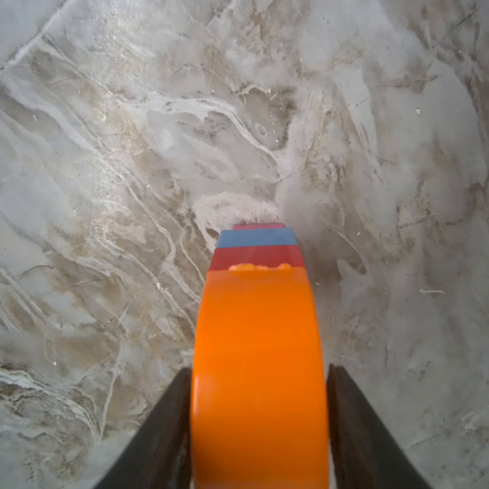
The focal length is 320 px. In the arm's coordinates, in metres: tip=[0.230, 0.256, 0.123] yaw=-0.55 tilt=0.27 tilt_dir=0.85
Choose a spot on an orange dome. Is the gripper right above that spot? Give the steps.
Orange dome: at (258, 339)
Going straight down, the gripper lands at: (266, 384)
Error right in the image ≈ -0.002 m
Error up in the image ≈ 0.019 m
Image right, in the arm's axes = (cos(yaw), sin(yaw)) = (cos(-0.55), sin(-0.55)) = (0.853, -0.523)
Image up, in the arm's axes = (-sin(yaw), cos(yaw)) = (0.523, 0.853)
Move = error right × image right + error up × image up = -0.002 × (0.853, -0.523) + 0.019 × (0.523, 0.853) = (0.008, 0.017) m
Target = tip + move = (0.230, 0.256) + (0.008, 0.017) = (0.238, 0.273) m
Distance to move = √(0.008² + 0.017²) = 0.019 m
Lined up (within 0.02 m)? 0.019 < 0.02, so yes
